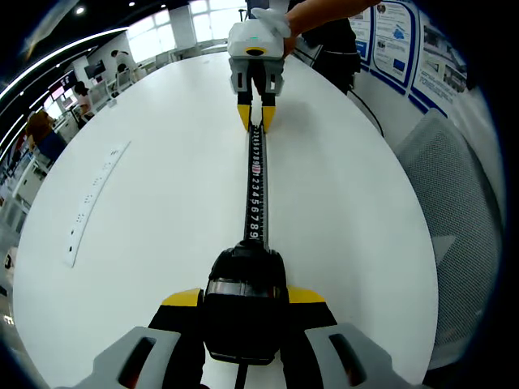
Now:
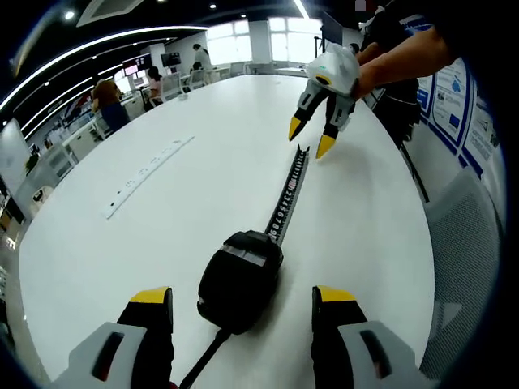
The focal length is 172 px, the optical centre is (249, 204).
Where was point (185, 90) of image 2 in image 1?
[114, 95]
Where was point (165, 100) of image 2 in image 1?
[96, 111]
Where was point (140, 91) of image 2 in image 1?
[71, 111]
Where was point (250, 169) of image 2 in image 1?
[200, 161]
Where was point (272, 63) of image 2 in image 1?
[197, 45]
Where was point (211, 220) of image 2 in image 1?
[176, 235]
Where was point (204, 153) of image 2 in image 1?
[145, 157]
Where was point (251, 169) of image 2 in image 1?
[202, 160]
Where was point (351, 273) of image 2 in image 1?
[346, 244]
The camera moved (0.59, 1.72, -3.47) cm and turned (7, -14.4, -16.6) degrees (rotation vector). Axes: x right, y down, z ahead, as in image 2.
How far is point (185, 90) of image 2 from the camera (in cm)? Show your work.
In image 1: (114, 95)
Lens distortion: too large to triangulate
Estimated depth ≈ 237.5 cm
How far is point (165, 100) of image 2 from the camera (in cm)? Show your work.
In image 1: (96, 111)
Lens distortion: too large to triangulate
Estimated depth ≈ 208.6 cm
